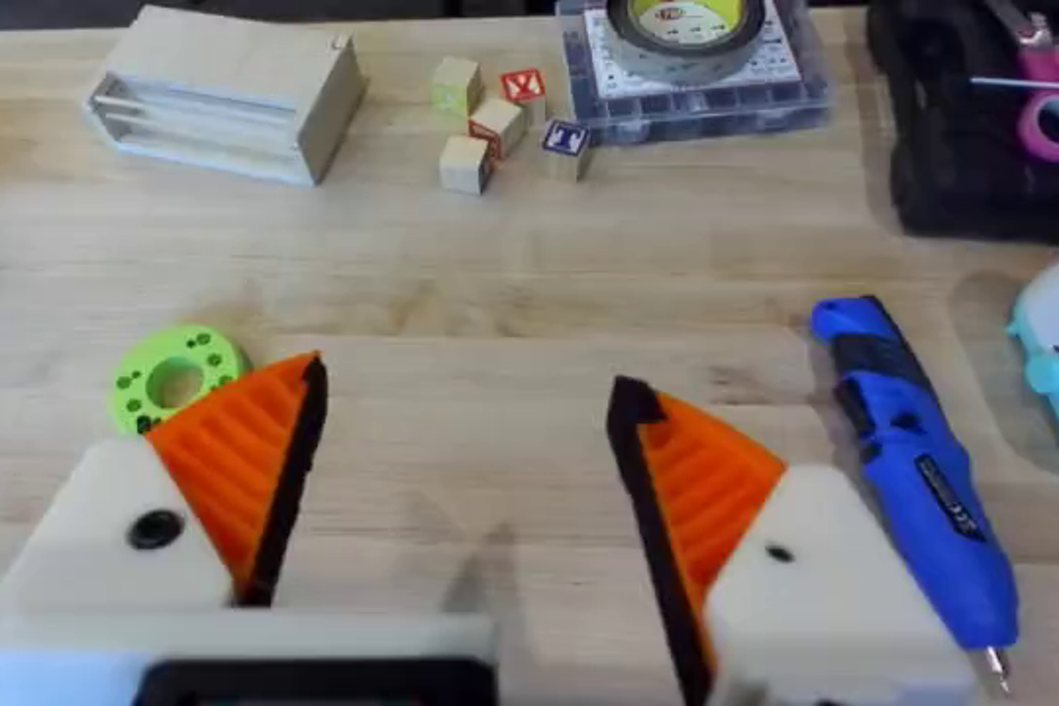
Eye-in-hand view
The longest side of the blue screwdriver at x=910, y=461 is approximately 201 mm.
